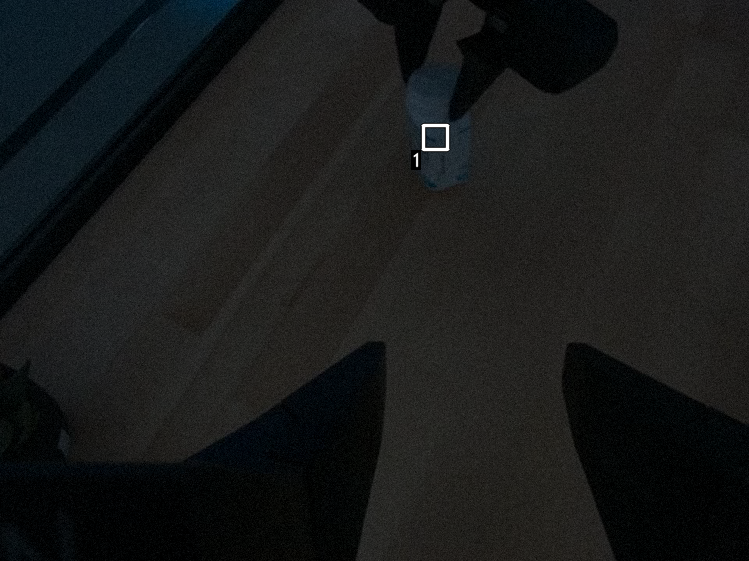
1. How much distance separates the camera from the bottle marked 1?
Approx. 36.3 cm
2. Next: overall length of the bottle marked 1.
Approx. 9.7 cm
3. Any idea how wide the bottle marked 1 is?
Approx. 4.6 cm
